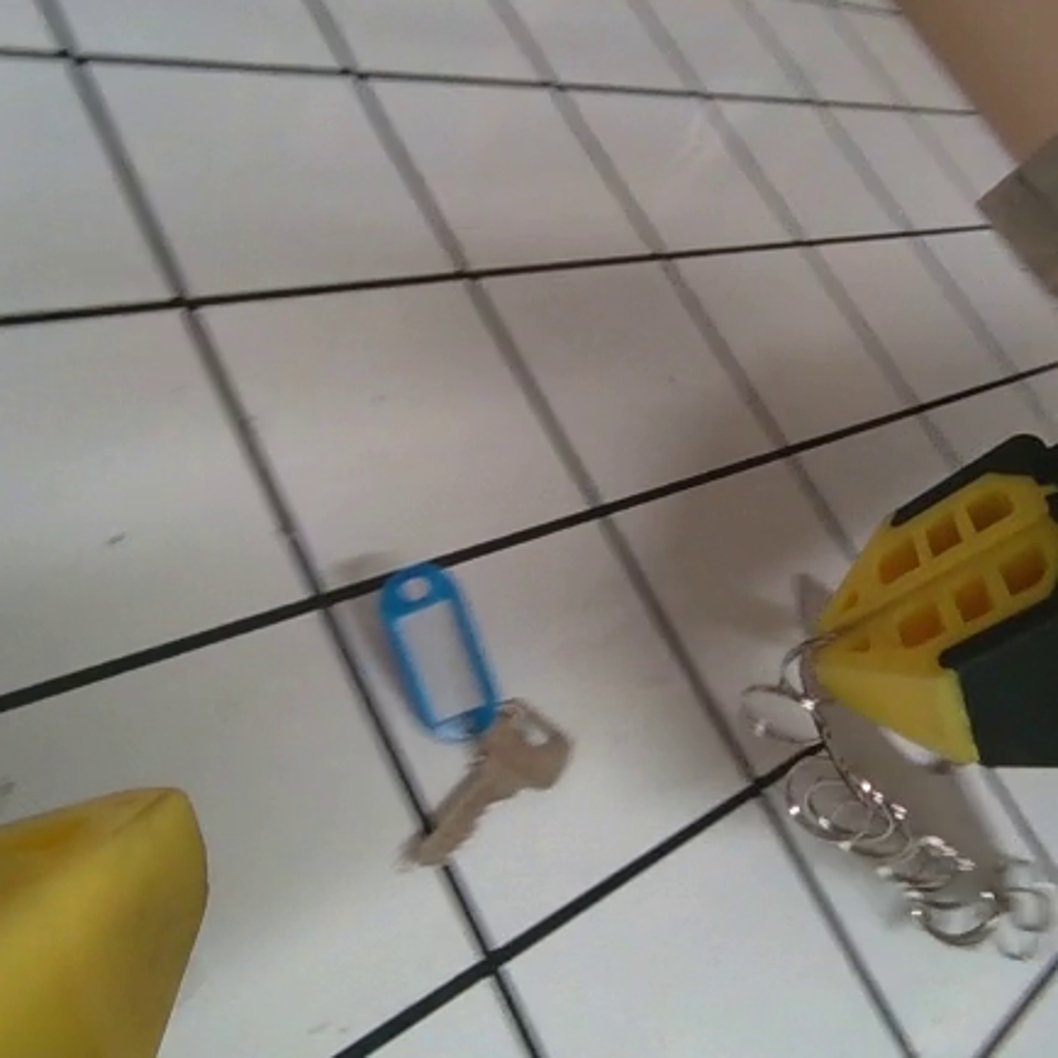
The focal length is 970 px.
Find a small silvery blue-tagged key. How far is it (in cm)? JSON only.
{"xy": [483, 781], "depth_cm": 25.0}
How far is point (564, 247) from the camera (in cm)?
38.1
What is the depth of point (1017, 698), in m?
0.198
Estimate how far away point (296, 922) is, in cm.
21.4
